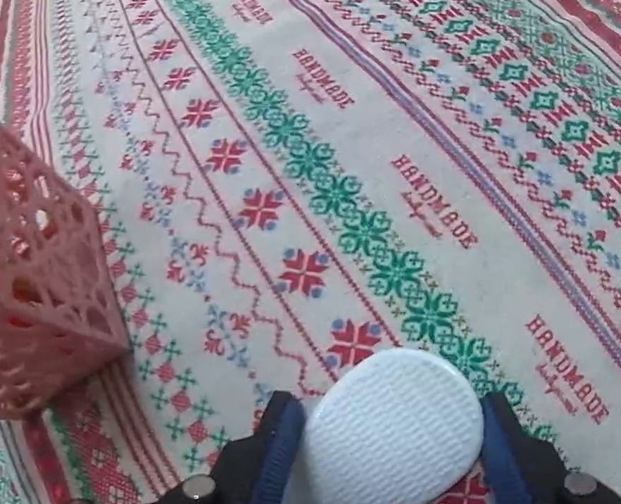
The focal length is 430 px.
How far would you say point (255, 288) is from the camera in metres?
0.131

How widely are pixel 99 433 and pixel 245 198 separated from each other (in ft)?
0.304

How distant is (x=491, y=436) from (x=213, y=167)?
0.406 feet

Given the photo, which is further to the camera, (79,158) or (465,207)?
(79,158)

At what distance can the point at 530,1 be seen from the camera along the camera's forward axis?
163mm

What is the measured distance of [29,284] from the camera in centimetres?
9.3

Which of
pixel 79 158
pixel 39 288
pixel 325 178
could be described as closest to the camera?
pixel 39 288

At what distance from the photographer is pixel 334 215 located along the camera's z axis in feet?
0.445

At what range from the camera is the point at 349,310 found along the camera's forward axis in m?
0.123

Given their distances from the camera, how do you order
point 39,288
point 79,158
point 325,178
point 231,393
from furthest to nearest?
point 79,158 → point 325,178 → point 231,393 → point 39,288

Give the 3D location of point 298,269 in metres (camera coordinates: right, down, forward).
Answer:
(-0.004, 0.005, 0.131)

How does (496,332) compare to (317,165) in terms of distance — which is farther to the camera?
(317,165)

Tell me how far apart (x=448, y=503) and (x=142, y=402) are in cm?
9.6

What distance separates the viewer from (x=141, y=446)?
11.9cm

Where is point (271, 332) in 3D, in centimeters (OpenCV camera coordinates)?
(-1.2, 2.3, 12.5)

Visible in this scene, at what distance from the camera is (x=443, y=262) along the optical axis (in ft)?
0.405

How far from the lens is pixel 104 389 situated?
129 millimetres

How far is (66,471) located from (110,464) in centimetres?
2.2

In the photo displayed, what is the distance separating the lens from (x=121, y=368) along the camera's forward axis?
13.0cm

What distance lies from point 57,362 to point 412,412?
4.11 inches

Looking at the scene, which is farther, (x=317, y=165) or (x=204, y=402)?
(x=317, y=165)

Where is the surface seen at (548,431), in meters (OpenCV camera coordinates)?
(0.065, 0.049, 0.099)

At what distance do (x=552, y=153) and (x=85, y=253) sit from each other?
16.2 centimetres
